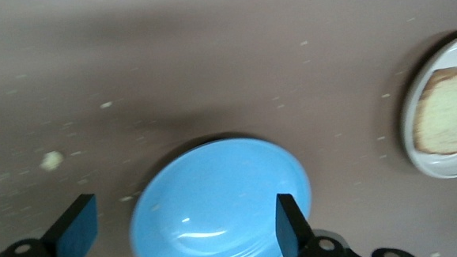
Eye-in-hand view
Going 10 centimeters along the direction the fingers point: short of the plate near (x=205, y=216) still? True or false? true
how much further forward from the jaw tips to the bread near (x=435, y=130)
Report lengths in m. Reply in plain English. Depth-wise, along the approach, the bread near (x=435, y=130) lies in front of the fingers by 0.210 meters.
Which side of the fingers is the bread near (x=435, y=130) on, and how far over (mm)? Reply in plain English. For the fingers to line up with the bread near (x=435, y=130), the hand should shift 291 millimeters to the right.
